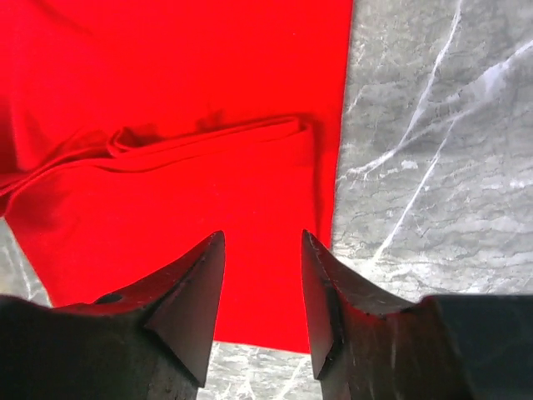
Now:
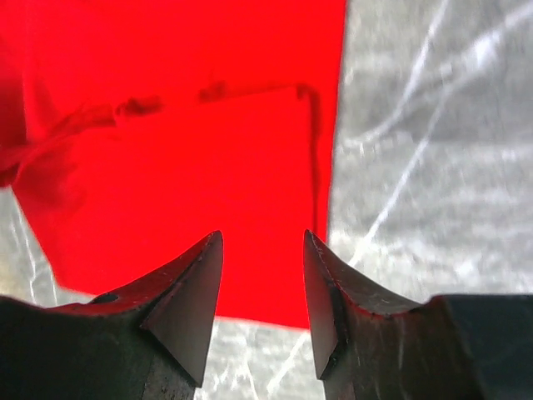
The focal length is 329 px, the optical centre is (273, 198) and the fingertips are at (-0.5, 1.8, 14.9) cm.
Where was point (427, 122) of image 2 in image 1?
[434, 150]
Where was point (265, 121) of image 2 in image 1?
[266, 151]
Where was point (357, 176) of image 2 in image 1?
[361, 204]
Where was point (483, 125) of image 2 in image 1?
[491, 153]
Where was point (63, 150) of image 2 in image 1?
[55, 178]
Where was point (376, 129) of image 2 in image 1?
[381, 158]
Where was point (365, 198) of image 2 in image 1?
[369, 225]
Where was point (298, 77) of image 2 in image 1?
[299, 107]
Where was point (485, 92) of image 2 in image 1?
[493, 121]
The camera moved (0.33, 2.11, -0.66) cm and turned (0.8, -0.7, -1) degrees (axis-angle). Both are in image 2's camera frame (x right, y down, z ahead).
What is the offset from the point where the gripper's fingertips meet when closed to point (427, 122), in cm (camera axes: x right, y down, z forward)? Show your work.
Same point in image 1: (434, 150)
Lens distortion: small
Without the rotation = (434, 150) rotated by (-0.8, 0.7, 1) degrees = (439, 157)
Shift in y = 157 − 122 = 35 px
Pixels from centre = 157 − 198 = -41 px
Depth = (focal length × move down − pixels from centre × move ahead) ÷ shift = (329 × 2.11 − (-41) × (-0.66)) ÷ 35 = (694.19 − 27.06) ÷ 35 = 667.13 ÷ 35 = 19.1 cm
Right of the camera ≈ 9.1 cm
Down from the camera ≈ -4.5 cm
From the fingertips = (right, down, depth) − fingertips = (9.1, -4.5, 19.1) − (-0.5, 1.8, 14.9) = (9.6, -6.3, 4.2) cm
Is that point where the fingertips would close? no
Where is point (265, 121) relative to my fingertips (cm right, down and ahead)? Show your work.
Same point in image 1: (266, 151)
Lens distortion: small
Without the rotation = (266, 151) rotated by (-0.8, 0.7, 1) degrees = (271, 156)
Shift in y = 156 − 121 = 35 px
Pixels from centre = 156 − 198 = -42 px
Depth = (focal length × move down − pixels from centre × move ahead) ÷ shift = (329 × 2.11 − (-42) × (-0.66)) ÷ 35 = (694.19 − 27.72) ÷ 35 = 666.47 ÷ 35 = 19.0 cm
Right of the camera = (x − centre x) × depth ÷ focal length = (265 − 273) × 19.0 ÷ 329 = -0.5 cm
Down from the camera = (y − centre y) × depth ÷ focal length = (121 − 198) × 19.0 ÷ 329 = -4.4 cm
From the fingertips = (right, down, depth) − fingertips = (-0.5, -4.4, 19.0) − (-0.5, 1.8, 14.9) = (0.0, -6.2, 4.1) cm
Is that point where the fingertips would close? no
